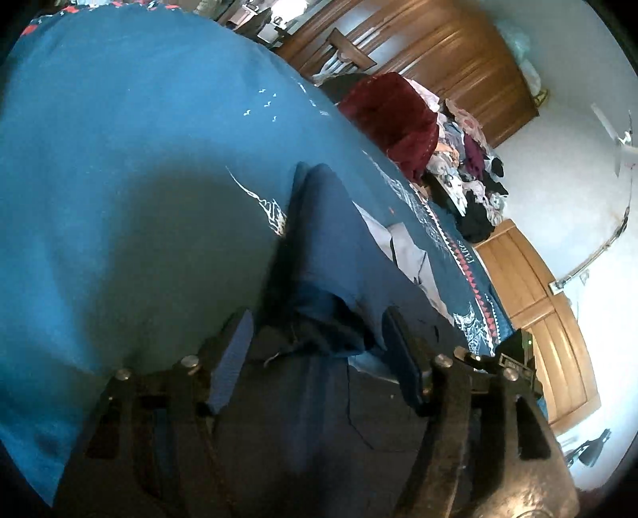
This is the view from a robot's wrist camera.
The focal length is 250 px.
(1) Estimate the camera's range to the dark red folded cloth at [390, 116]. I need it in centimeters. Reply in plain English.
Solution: The camera is 121.6 cm from the dark red folded cloth at [390, 116].
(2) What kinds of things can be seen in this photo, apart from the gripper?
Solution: Bed with a blue cover, dark trousers-like garment, pile of clothes, wooden panels, white wall, cable
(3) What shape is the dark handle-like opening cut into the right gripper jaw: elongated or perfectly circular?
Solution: Elongated
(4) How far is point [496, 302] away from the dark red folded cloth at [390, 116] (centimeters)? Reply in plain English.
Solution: About 113.5 cm.
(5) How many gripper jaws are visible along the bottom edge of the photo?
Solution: Two
